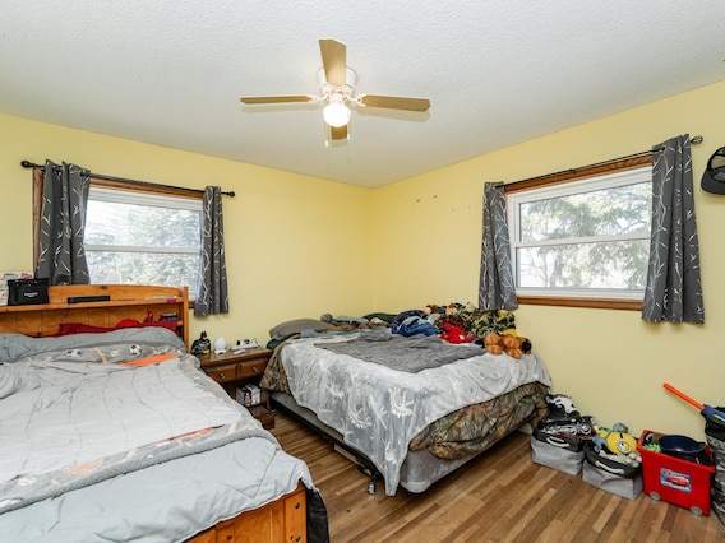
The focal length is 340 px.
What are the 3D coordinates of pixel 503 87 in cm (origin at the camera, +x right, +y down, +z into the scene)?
(89, -116, 212)

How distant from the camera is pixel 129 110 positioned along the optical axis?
2419mm

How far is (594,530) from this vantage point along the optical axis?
68.4 inches

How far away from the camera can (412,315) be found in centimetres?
346

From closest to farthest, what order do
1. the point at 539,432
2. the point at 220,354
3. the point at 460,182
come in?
1. the point at 539,432
2. the point at 220,354
3. the point at 460,182

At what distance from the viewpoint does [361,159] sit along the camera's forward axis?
11.3 feet

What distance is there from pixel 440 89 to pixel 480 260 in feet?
5.37

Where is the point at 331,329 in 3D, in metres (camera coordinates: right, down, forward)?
(-0.33, 0.61, 3.56)

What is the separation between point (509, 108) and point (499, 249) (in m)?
1.14

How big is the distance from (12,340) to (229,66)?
2.20m

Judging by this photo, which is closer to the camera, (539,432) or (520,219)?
(539,432)

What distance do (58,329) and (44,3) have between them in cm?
213

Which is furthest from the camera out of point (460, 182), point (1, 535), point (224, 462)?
point (460, 182)

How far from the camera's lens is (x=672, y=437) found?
2.08 metres

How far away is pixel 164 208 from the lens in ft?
10.2

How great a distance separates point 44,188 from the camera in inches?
98.5

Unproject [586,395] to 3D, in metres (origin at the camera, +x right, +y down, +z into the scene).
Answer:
(1.74, 0.97, 2.61)

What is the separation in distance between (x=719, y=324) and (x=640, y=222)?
0.80 meters

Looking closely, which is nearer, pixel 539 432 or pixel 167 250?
pixel 539 432

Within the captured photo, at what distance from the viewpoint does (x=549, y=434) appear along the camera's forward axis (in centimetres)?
234

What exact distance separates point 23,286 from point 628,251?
168 inches

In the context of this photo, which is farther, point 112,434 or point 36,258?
point 36,258

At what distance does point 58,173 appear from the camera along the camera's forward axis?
256cm
